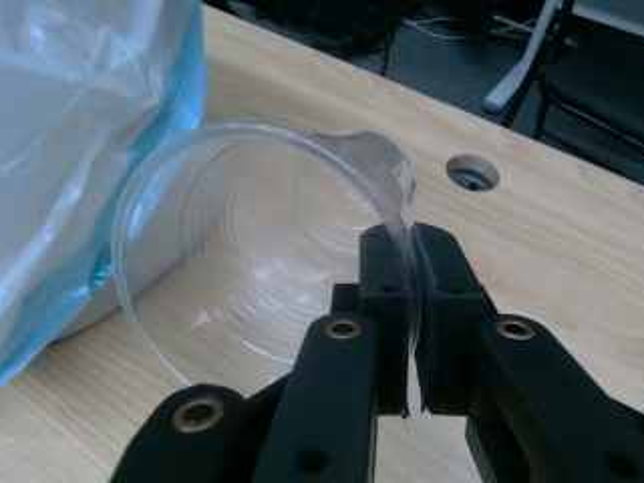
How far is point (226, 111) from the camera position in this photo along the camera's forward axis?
1.417 feet

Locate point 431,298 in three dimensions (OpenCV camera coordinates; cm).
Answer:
(2.0, 1.0, 7.8)

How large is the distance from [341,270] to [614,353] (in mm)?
226

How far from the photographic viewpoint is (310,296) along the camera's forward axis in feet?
0.580

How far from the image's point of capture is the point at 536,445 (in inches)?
1.97

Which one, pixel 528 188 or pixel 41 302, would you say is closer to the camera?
pixel 41 302

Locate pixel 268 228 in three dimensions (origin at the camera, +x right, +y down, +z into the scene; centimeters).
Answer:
(-2.1, -0.5, 17.7)

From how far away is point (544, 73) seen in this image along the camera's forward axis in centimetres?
85.3

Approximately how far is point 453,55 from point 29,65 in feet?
6.086

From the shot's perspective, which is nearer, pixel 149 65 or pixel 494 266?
pixel 149 65

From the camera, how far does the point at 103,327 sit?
287mm

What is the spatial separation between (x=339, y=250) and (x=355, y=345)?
0.361 ft

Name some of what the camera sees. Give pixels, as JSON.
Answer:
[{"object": "clear plastic cup", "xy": [256, 250]}]

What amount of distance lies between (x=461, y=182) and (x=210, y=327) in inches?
11.60

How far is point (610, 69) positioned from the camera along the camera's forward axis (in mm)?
842

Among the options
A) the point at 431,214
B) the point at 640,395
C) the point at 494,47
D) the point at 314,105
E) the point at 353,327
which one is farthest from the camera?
the point at 494,47

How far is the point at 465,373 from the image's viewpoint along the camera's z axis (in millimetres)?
78

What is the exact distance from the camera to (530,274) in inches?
12.52
